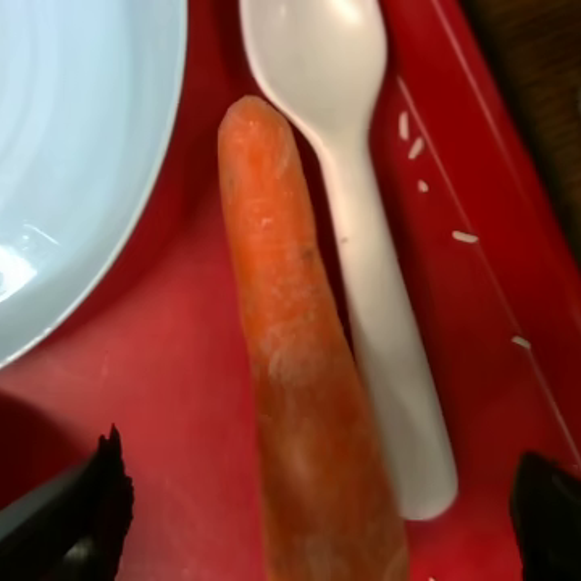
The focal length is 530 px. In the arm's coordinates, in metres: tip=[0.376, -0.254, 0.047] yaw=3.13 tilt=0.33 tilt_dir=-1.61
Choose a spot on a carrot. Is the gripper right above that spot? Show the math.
Carrot: pixel (331, 523)
Going straight down, the gripper lands at: (315, 434)
Offset right in the image: about 0.004 m
Offset up in the image: about -0.019 m
Image right, in the arm's axes = (cos(yaw), sin(yaw)) = (cos(3.13), sin(3.13)) = (-1.000, 0.012)
Image up, in the arm's axes = (-sin(yaw), cos(yaw)) = (-0.012, -1.000)
Move = offset right * image right + offset up * image up = 0.004 * (-1.000, 0.012) + (-0.019) * (-0.012, -1.000) = (-0.004, 0.019) m
New position = tip + move = (0.376, -0.254) + (-0.004, 0.019) = (0.372, -0.235) m
Length of the move = sqrt((-0.004)^2 + 0.019^2) = 0.019 m
Lined up (within 0.02 m)? 0.019 < 0.02, so yes
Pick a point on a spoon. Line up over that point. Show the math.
Spoon: pixel (313, 39)
Going straight down, the gripper lands at: (315, 434)
Offset right in the image: about 0.000 m
Offset up in the image: about 0.088 m
Image right, in the arm's axes = (cos(yaw), sin(yaw)) = (cos(3.13), sin(3.13)) = (-1.000, 0.012)
Image up, in the arm's axes = (-sin(yaw), cos(yaw)) = (-0.012, -1.000)
Move = offset right * image right + offset up * image up = 0.000 * (-1.000, 0.012) + 0.088 * (-0.012, -1.000) = (-0.001, -0.088) m
New position = tip + move = (0.376, -0.254) + (-0.001, -0.088) = (0.375, -0.342) m
Length of the move = sqrt((-0.001)^2 + (-0.088)^2) = 0.088 m
Lined up already (within 0.02 m)? 0.088 >= 0.02, so no
